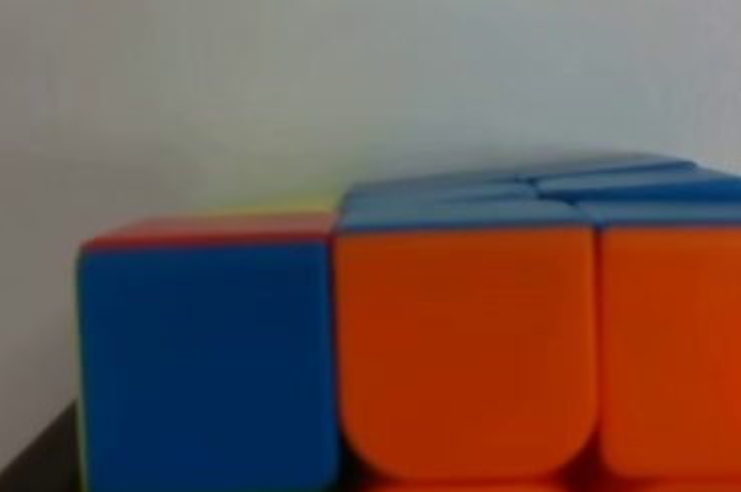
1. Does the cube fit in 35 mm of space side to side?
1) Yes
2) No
1
